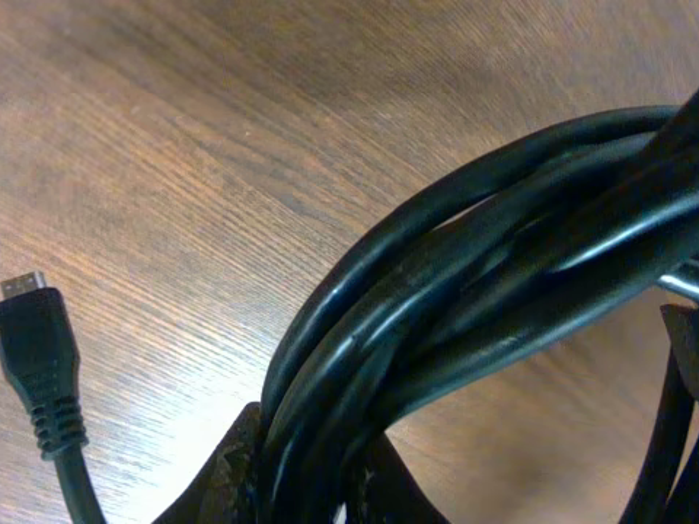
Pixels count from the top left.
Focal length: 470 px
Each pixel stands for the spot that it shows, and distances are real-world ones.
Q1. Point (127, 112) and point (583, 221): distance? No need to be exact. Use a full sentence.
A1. From point (127, 112) to point (583, 221) it is 0.14 m.

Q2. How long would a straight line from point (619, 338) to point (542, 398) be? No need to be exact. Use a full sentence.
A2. The real-world distance between point (619, 338) and point (542, 398) is approximately 0.06 m.

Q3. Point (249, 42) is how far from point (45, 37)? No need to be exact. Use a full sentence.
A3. Point (249, 42) lies at a distance from point (45, 37) of about 0.06 m.

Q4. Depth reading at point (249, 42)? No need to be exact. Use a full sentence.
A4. From the lens, point (249, 42) is about 0.16 m away.

